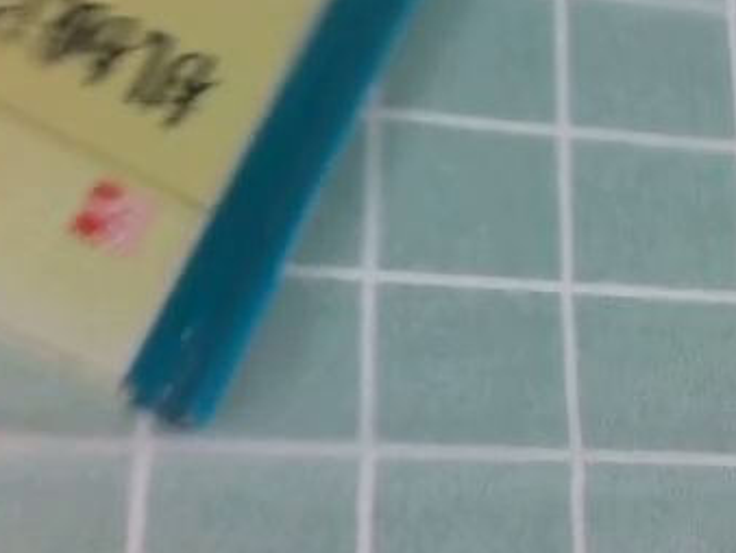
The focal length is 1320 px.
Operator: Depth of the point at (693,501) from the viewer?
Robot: 30.3 cm
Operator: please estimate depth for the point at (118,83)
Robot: 27.7 cm
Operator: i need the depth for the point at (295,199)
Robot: 28.1 cm
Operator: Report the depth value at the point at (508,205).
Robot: 31.3 cm
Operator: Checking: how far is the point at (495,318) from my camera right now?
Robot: 30.5 cm
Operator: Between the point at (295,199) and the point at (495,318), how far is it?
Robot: 5.7 cm
